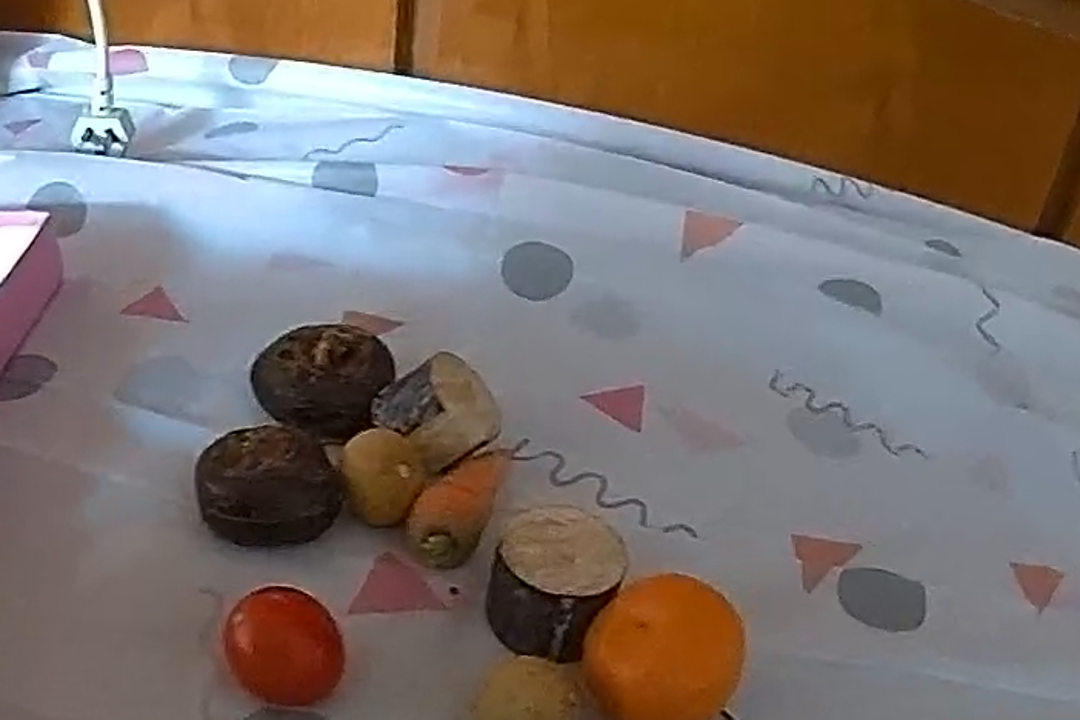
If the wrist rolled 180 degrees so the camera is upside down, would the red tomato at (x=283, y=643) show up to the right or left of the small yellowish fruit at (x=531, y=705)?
Right
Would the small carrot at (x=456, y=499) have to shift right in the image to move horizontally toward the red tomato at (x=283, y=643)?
No
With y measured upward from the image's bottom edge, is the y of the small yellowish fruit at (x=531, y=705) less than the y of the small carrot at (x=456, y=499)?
Yes
